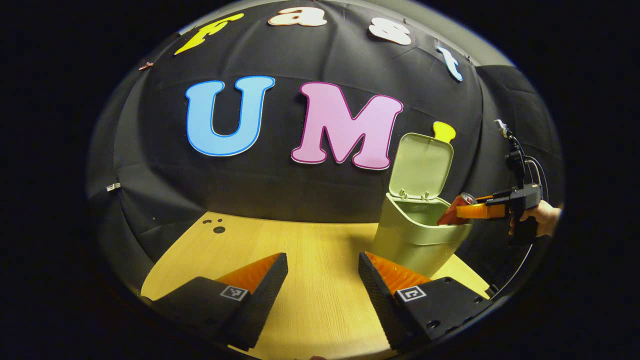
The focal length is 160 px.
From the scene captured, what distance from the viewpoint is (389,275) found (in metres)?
0.10

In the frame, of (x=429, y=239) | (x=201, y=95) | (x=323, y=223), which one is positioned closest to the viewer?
(x=429, y=239)

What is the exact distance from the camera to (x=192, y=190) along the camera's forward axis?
0.51 m

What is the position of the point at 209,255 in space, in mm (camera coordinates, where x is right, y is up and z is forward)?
(-364, -266, 386)

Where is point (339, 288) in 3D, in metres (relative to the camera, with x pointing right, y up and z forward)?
(0.055, -0.326, 0.352)

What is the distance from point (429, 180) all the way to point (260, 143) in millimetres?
528

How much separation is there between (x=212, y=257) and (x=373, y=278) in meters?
0.52

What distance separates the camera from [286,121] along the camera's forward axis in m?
0.44

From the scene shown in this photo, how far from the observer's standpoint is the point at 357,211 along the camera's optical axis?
2.087ft

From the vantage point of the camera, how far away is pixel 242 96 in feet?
1.24

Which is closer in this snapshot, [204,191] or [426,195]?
[426,195]

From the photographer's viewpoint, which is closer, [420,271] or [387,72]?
[420,271]

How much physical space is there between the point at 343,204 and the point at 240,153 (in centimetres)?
43.0

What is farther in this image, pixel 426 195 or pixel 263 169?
pixel 263 169

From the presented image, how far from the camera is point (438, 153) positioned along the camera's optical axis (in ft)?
1.16

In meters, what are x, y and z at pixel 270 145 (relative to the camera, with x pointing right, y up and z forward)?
(-0.154, 0.139, 0.470)

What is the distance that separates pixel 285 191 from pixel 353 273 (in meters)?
0.39

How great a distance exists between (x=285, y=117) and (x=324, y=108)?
0.402 ft

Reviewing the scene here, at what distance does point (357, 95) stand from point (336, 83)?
80 millimetres

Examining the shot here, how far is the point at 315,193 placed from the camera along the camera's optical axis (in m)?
0.57

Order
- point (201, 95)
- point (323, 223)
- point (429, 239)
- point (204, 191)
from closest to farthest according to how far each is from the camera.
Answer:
point (429, 239) → point (201, 95) → point (204, 191) → point (323, 223)

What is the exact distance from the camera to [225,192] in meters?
0.54

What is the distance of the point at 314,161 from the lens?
50.8 centimetres
